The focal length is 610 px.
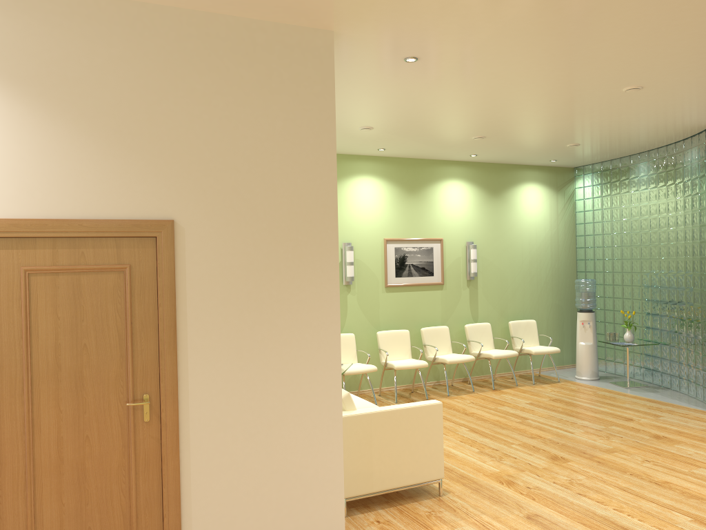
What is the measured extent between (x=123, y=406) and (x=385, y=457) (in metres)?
2.03

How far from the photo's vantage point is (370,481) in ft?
14.8

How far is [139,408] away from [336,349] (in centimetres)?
123

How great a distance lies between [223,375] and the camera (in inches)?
143

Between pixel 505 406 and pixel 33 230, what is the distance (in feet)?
19.9

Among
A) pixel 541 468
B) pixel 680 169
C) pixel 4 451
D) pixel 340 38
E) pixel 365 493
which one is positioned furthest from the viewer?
pixel 680 169

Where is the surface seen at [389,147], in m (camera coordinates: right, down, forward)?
(0.48, -1.55, 8.05)

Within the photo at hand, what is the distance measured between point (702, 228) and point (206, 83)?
6534 millimetres

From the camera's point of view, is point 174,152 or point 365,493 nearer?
point 174,152

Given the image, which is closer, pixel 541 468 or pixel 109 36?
pixel 109 36

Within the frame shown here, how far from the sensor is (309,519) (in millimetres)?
3865

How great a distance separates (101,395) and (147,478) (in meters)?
0.54

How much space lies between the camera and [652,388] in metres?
8.48

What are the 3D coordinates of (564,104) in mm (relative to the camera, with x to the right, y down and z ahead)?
(2073, -1573, 5999)

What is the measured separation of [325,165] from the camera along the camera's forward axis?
392 centimetres

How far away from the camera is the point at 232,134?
3668 mm

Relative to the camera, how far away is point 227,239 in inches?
144

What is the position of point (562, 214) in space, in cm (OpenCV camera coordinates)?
(348, -83, 1016)

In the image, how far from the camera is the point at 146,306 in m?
3.46

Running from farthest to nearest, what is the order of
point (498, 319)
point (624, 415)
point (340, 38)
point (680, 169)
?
point (498, 319)
point (680, 169)
point (624, 415)
point (340, 38)

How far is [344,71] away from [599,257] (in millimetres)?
6584

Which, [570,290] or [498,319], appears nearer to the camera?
[498,319]

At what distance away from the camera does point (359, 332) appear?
8573mm
